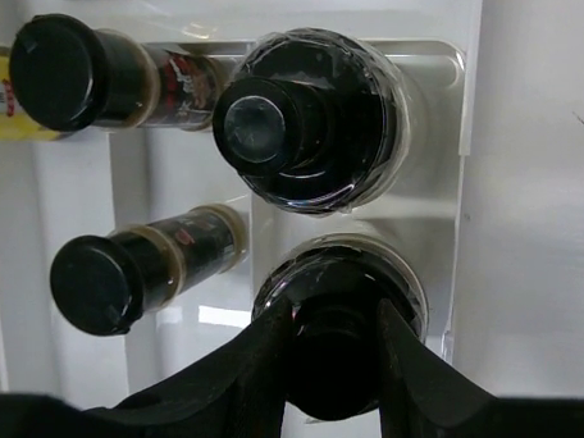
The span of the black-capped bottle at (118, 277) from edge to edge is 0.04 meters.
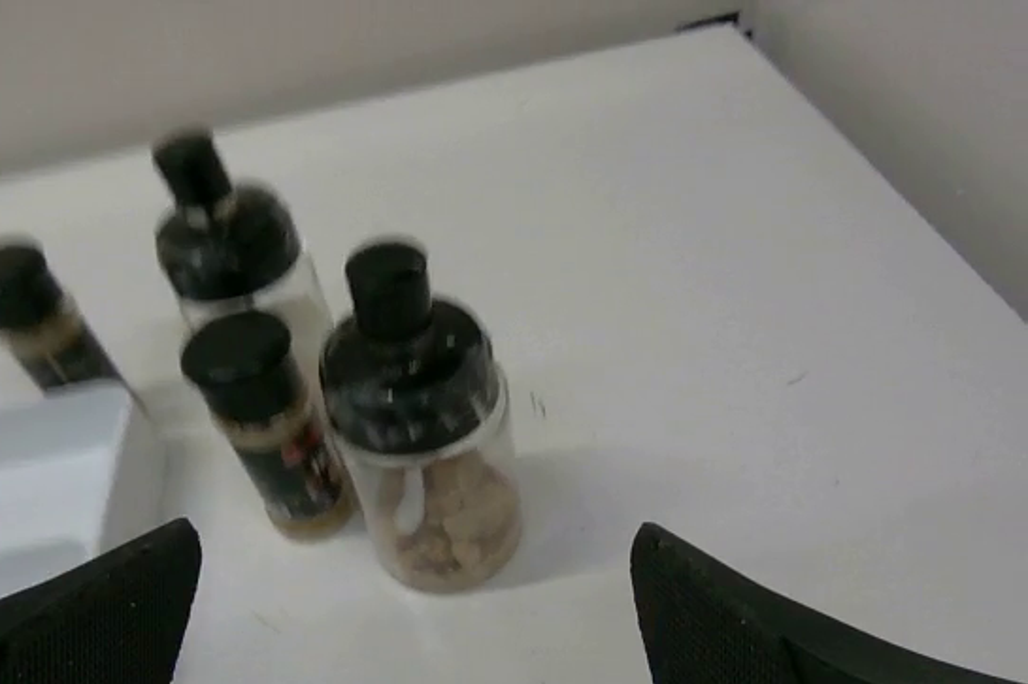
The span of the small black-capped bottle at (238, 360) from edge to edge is 0.03 meters.
